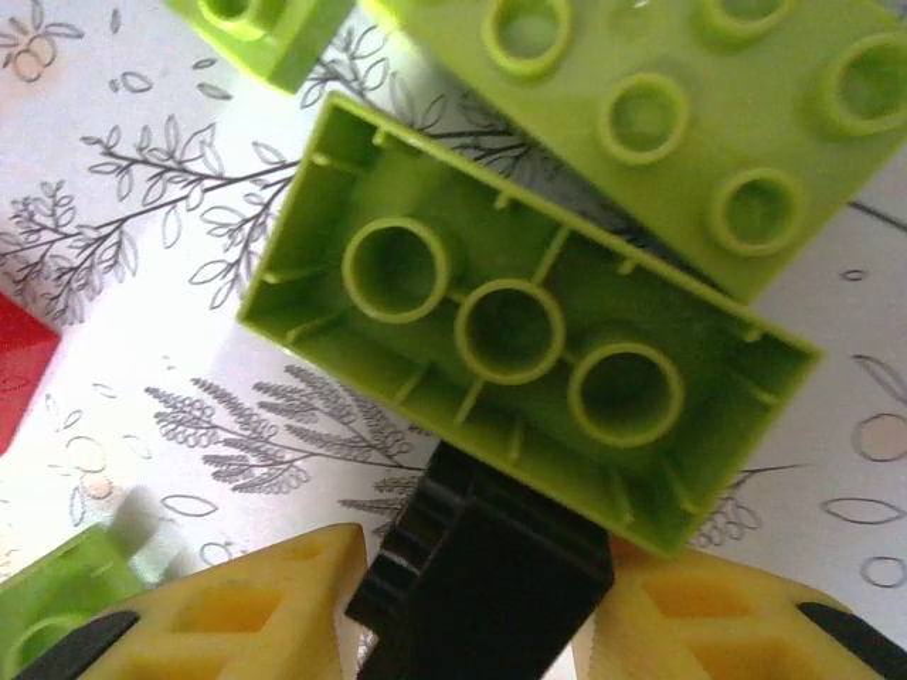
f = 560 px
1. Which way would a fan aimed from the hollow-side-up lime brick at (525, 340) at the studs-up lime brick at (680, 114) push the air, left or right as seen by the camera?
right
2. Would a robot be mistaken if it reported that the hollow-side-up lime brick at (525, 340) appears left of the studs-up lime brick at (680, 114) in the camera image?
no
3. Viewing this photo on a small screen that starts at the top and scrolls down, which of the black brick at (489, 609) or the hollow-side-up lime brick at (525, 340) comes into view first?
the hollow-side-up lime brick
